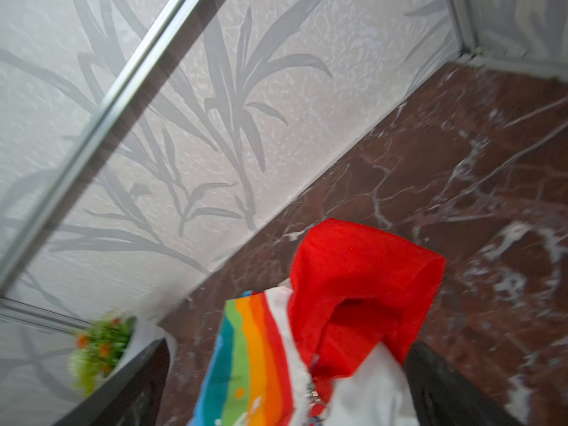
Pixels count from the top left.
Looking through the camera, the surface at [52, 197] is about 48.9 cm away.
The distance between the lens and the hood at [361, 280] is 31.1 cm.
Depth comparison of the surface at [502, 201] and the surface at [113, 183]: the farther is the surface at [113, 183].
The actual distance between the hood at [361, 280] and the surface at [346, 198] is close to 19.0 cm.
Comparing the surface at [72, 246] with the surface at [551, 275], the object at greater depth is the surface at [72, 246].
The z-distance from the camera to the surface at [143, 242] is 63.1 cm.
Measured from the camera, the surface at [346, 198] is 46.6 cm away.
